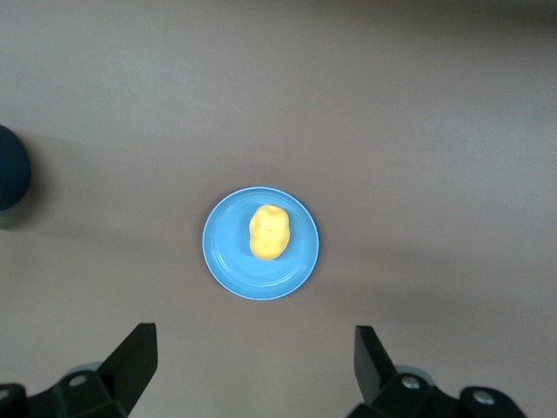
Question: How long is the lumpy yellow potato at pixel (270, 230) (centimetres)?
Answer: 9.0 cm

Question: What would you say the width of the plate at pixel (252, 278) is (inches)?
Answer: 7.9 in

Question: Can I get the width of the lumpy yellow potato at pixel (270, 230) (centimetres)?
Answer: 6.4 cm

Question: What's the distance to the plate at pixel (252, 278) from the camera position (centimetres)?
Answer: 60.2 cm

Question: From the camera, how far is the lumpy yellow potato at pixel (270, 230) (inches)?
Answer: 21.2 in

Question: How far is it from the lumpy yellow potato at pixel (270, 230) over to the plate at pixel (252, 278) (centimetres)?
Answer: 11.4 cm

